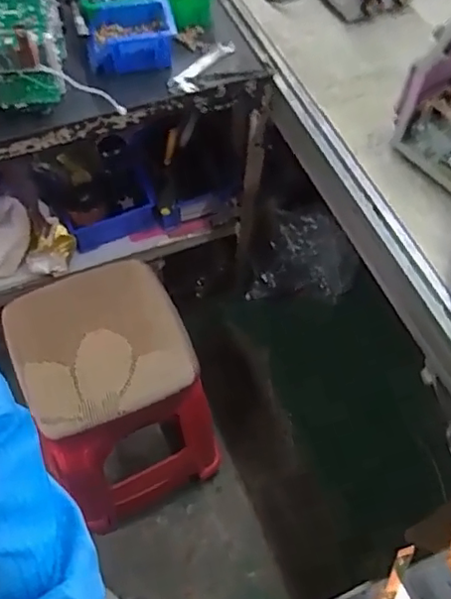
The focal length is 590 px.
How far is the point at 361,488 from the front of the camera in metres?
1.280

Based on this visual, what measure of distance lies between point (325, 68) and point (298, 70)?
4.7 cm

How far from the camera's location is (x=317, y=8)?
44.71 inches

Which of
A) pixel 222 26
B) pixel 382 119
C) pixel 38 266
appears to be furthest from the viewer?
pixel 38 266

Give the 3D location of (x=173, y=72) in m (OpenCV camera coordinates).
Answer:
(-0.093, -0.394, 1.035)

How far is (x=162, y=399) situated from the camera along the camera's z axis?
96.6 cm

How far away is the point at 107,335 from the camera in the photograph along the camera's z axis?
3.320ft

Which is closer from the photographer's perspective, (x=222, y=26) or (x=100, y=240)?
(x=222, y=26)

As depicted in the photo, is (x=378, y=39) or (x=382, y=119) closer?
(x=382, y=119)

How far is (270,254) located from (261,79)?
2.021 feet

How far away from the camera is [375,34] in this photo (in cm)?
111.1

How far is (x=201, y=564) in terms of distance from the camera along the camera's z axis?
1.267m

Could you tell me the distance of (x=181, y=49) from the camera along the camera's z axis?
3.553 ft

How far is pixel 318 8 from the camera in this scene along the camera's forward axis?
113.6 cm

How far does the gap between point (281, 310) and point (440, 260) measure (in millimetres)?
847

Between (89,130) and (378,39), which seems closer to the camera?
(89,130)

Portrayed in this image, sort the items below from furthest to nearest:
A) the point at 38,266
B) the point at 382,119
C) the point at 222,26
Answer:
the point at 38,266, the point at 222,26, the point at 382,119

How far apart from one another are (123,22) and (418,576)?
967 millimetres

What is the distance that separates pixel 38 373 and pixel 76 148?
564 mm

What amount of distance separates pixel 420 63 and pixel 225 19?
1.297 feet

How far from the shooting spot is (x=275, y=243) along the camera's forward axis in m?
1.543

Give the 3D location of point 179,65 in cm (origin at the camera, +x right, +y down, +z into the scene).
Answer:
(-8.3, -40.8, 104.1)

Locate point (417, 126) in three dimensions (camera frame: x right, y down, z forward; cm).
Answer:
(30.0, -27.1, 94.4)
